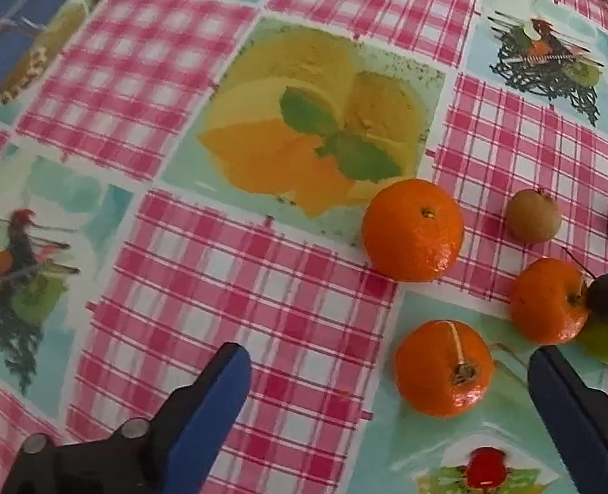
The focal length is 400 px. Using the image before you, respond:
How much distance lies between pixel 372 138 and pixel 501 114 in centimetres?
7.7

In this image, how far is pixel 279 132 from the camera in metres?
0.186

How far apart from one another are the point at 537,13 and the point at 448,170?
0.551 feet

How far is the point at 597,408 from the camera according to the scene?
6.4cm

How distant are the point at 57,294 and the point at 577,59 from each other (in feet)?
1.137

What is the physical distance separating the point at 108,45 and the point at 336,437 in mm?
253

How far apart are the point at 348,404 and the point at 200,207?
106 mm

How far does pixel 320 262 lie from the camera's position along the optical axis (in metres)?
0.167

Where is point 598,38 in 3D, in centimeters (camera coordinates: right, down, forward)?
(21.9, -16.5, 20.9)

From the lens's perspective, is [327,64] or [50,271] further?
[327,64]

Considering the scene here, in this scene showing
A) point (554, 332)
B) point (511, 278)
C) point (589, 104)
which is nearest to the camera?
point (554, 332)

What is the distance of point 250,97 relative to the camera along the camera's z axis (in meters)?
0.192

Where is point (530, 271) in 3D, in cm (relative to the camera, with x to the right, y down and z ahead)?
(9.3, 1.1, 14.4)

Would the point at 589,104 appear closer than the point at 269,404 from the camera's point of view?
No

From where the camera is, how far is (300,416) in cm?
14.9

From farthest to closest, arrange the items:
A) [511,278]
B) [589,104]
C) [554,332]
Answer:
[589,104] > [511,278] > [554,332]

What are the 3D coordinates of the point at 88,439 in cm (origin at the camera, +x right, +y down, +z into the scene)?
(-10.2, 8.5, 14.4)

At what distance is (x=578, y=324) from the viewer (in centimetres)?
13.1

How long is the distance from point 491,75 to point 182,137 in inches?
6.92

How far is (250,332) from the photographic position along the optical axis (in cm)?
15.9

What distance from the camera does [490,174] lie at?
0.179 metres

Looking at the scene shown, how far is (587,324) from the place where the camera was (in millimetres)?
138
